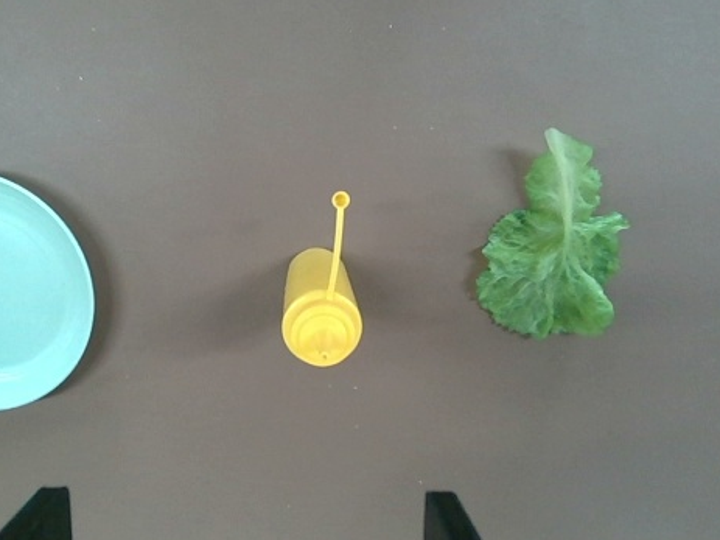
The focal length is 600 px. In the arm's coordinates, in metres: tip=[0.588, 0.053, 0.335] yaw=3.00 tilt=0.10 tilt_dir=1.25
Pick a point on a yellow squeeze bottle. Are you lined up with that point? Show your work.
Yellow squeeze bottle: pixel (322, 318)
Where the gripper would land: (280, 290)
Offset right in the picture: about 0.026 m
Offset up in the picture: about 0.002 m
Picture right, in the arm's axes = (cos(yaw), sin(yaw)) = (cos(3.00), sin(3.00)) = (-0.990, 0.141)
Picture up, in the arm's axes = (-sin(yaw), cos(yaw)) = (-0.141, -0.990)
Move = offset right * picture right + offset up * picture up = 0.026 * (-0.990, 0.141) + 0.002 * (-0.141, -0.990) = (-0.026, 0.002) m
Goal = tip + move = (0.588, 0.053) + (-0.026, 0.002) = (0.562, 0.055) m
Distance to move = sqrt((-0.026)^2 + 0.002^2) = 0.026 m
Lined up (within 0.02 m)? 0.026 >= 0.02, so no
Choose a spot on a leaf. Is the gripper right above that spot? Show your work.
Leaf: pixel (554, 259)
Where the gripper would land: (280, 290)
Offset right in the picture: about 0.213 m
Offset up in the picture: about 0.011 m
Picture right, in the arm's axes = (cos(yaw), sin(yaw)) = (cos(3.00), sin(3.00)) = (-0.990, 0.141)
Picture up, in the arm's axes = (-sin(yaw), cos(yaw)) = (-0.141, -0.990)
Move = offset right * picture right + offset up * picture up = 0.213 * (-0.990, 0.141) + 0.011 * (-0.141, -0.990) = (-0.212, 0.019) m
Goal = tip + move = (0.588, 0.053) + (-0.212, 0.019) = (0.376, 0.072) m
Distance to move = sqrt((-0.212)^2 + 0.019^2) = 0.213 m
Lined up (within 0.02 m)? 0.213 >= 0.02, so no
